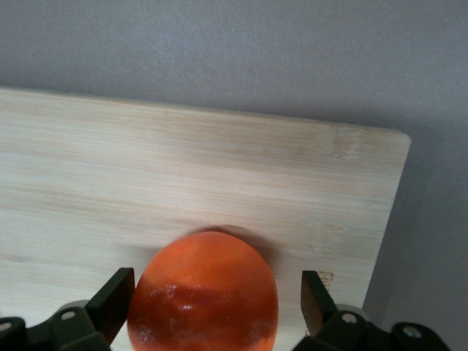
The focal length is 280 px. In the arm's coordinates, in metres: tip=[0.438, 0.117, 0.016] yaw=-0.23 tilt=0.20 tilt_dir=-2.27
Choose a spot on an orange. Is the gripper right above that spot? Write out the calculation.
Orange: pixel (203, 290)
Where the gripper would land: (218, 285)
Gap right in the picture ≈ 0.000 m
Gap up in the picture ≈ 0.024 m
Picture right, in the arm's axes = (cos(yaw), sin(yaw)) = (cos(-0.23), sin(-0.23)) = (0.974, -0.228)
Picture up, in the arm's axes = (-sin(yaw), cos(yaw)) = (0.228, 0.974)
Move = gap right × picture right + gap up × picture up = 0.000 × (0.974, -0.228) + 0.024 × (0.228, 0.974) = (0.005, 0.023) m
New position = tip + move = (0.438, 0.117) + (0.005, 0.023) = (0.443, 0.140) m
Length of the move = √(0.005² + 0.023²) = 0.024 m
Lined up (within 0.02 m)? 0.024 ≥ 0.02, so no
